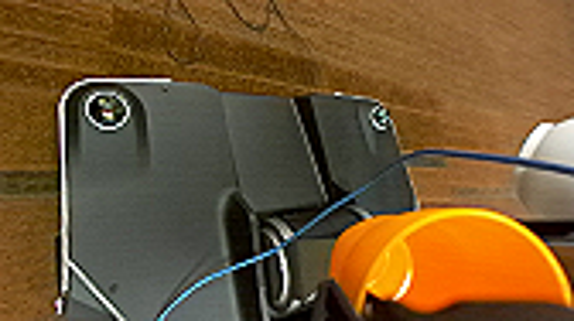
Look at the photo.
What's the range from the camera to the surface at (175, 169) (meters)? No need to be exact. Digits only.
0.44
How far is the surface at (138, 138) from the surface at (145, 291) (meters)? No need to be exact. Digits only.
0.20
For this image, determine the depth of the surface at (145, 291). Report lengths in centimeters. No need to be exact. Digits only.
38
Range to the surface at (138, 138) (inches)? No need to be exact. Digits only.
17
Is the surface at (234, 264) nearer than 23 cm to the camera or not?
no
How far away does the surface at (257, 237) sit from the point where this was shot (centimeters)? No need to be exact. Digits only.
42
